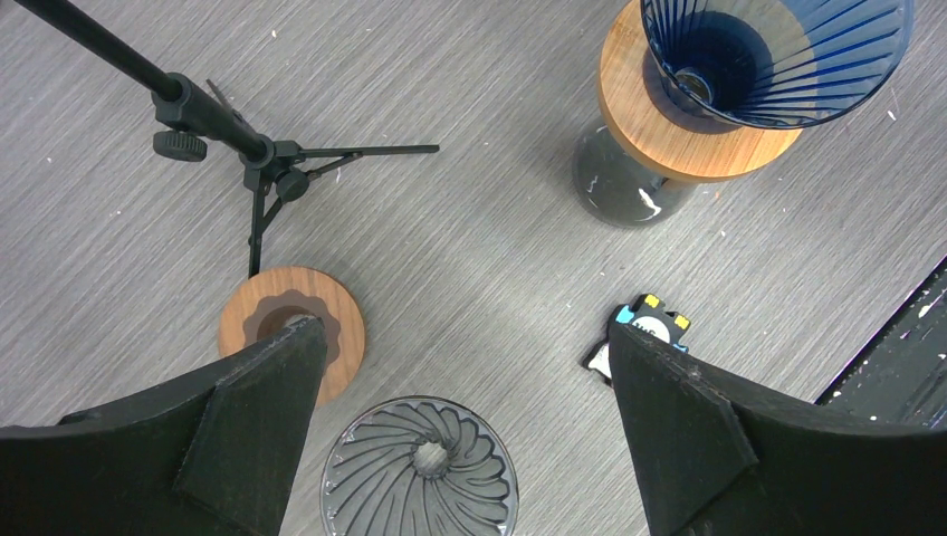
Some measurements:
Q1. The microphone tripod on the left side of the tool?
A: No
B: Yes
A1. B

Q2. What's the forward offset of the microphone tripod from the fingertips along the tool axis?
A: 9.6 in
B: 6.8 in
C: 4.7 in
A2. C

